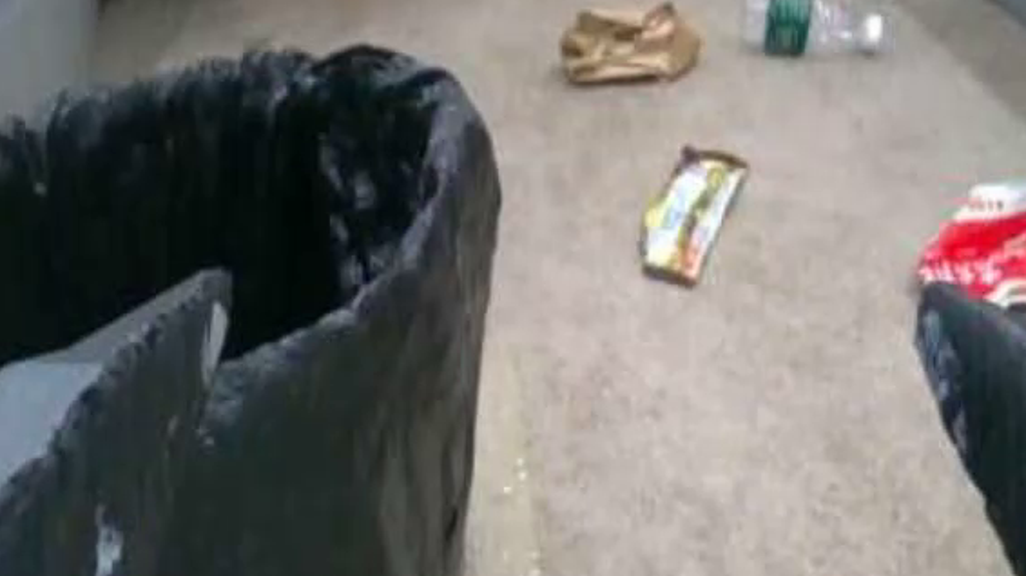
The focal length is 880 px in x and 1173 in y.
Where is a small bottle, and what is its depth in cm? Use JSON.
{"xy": [791, 24], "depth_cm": 113.5}
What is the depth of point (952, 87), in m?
1.058
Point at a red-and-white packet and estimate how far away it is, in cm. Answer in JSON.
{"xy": [1008, 247], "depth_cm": 76.4}
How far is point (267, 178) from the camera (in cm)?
45.1
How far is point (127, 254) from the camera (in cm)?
44.7
